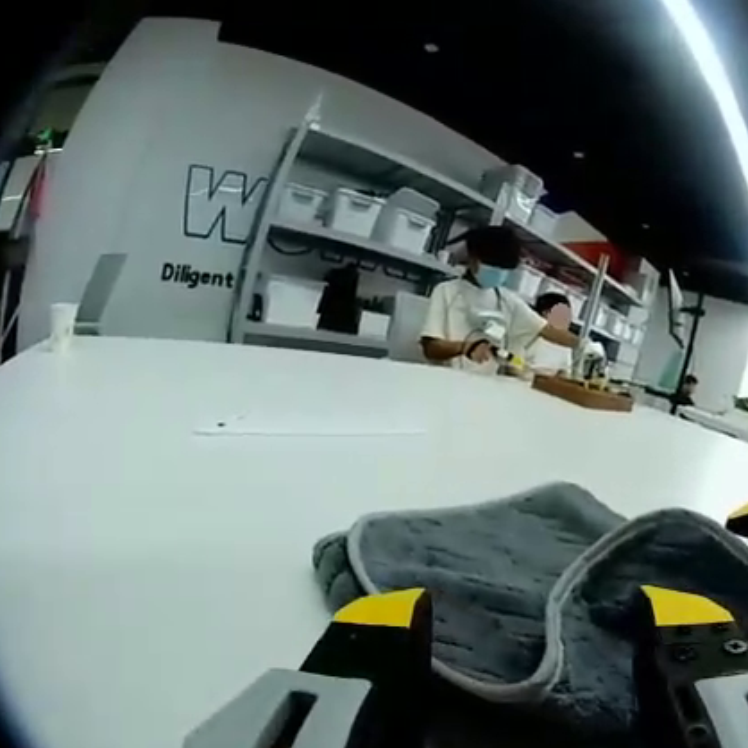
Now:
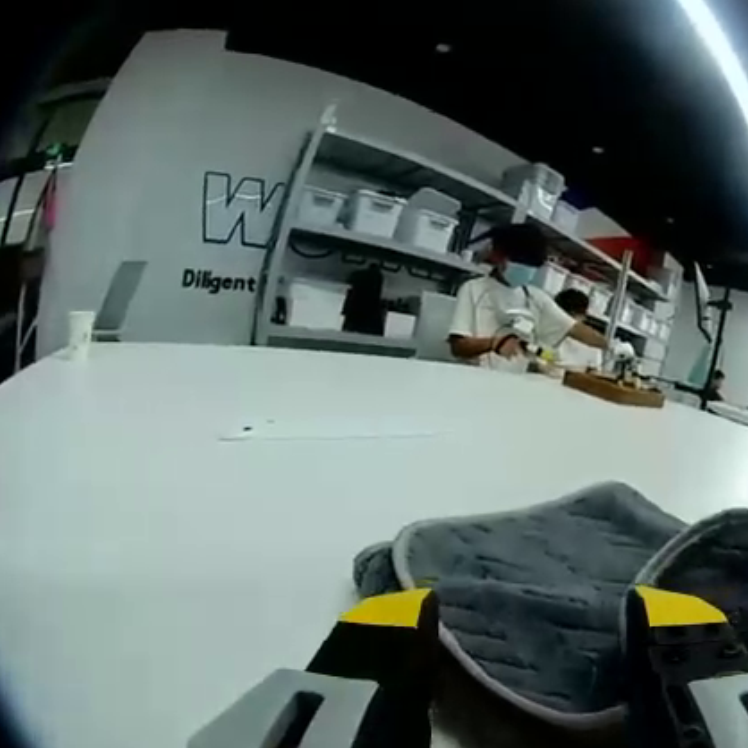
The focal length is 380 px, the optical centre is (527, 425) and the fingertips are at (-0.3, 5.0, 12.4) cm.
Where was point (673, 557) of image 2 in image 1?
[606, 552]
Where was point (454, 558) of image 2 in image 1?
[405, 548]
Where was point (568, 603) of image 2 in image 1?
[505, 592]
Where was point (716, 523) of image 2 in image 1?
[651, 521]
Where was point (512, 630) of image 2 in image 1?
[451, 614]
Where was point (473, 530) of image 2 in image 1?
[425, 523]
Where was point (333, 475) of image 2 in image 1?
[300, 470]
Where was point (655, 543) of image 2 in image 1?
[594, 539]
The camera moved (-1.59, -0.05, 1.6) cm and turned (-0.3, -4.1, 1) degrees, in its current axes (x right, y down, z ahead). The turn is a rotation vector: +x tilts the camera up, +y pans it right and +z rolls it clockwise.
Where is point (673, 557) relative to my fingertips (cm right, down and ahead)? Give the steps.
Same point in image 1: (606, 552)
Lens distortion: too large to triangulate
Estimated depth ≈ 16.6 cm
Right of the camera ≈ 7.1 cm
Down from the camera ≈ 6.3 cm
Offset = (right, down, depth) - fingertips = (7.1, 6.3, 16.6) - (-0.3, 5.0, 12.4) = (7.4, 1.3, 4.2) cm
Would closing now pinch that exact spot? no
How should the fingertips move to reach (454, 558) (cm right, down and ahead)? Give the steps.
Same point in image 1: (405, 548)
Lens distortion: too large to triangulate
Estimated depth ≈ 18.6 cm
Right of the camera ≈ -3.8 cm
Down from the camera ≈ 6.9 cm
Offset = (right, down, depth) - fingertips = (-3.8, 6.9, 18.6) - (-0.3, 5.0, 12.4) = (-3.5, 1.9, 6.2) cm
Would closing now pinch that exact spot? no
